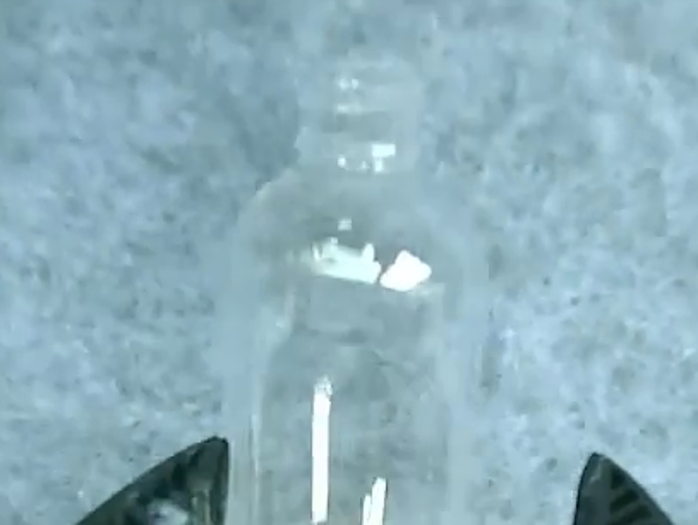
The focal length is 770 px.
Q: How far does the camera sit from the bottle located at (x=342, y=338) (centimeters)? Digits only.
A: 14.4
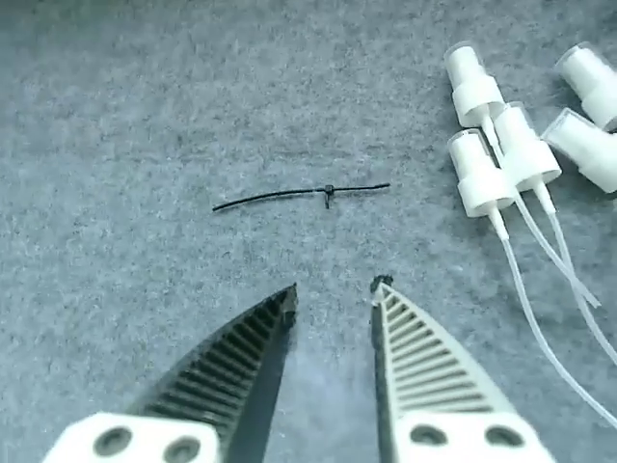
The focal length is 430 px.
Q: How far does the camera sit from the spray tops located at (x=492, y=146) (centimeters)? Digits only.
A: 21.8
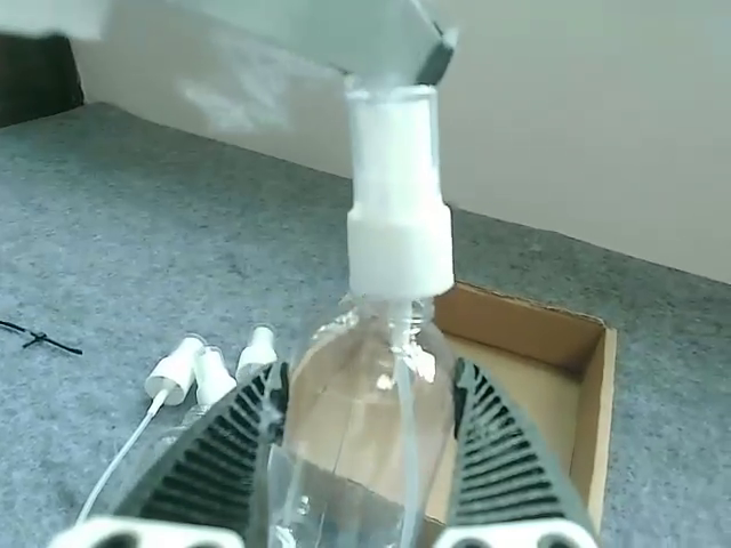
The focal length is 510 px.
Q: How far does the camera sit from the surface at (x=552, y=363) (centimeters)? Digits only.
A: 32.5
